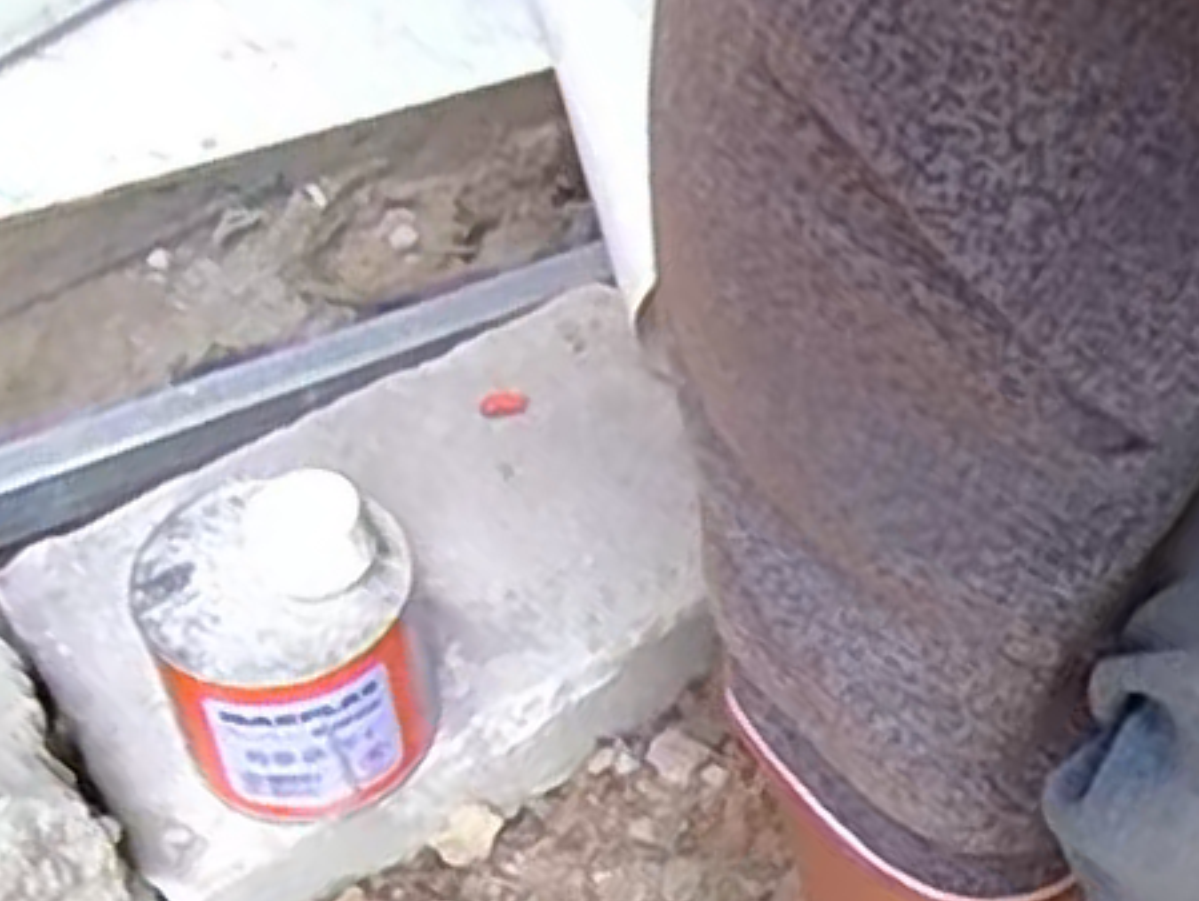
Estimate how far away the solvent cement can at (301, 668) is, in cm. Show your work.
Edges: (289, 470), (289, 825)
Physical size: about 13.4 cm
Apparent size = 825 - 470 = 355 px
Focal length: about 1720 px
Depth = focal length * physical size / apparent size = 1720 * 13.4 / 355 = 64.9 cm
